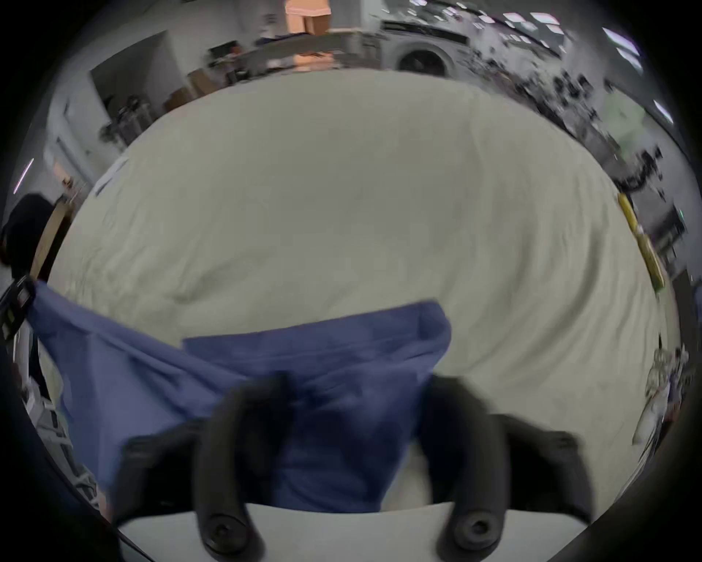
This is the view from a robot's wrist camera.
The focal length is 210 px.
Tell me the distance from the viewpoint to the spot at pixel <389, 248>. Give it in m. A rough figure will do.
roughly 0.13 m
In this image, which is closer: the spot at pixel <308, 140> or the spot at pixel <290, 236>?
the spot at pixel <290, 236>
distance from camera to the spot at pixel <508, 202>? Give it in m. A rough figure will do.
roughly 0.15 m
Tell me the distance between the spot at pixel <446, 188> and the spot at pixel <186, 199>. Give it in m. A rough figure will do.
roughly 0.25 m
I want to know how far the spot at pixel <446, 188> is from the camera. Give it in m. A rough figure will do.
roughly 0.16 m
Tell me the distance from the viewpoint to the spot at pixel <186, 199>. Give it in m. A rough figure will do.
roughly 0.16 m
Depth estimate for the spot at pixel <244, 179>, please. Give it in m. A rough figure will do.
roughly 0.16 m
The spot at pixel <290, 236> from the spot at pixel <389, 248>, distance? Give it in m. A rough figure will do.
roughly 0.07 m
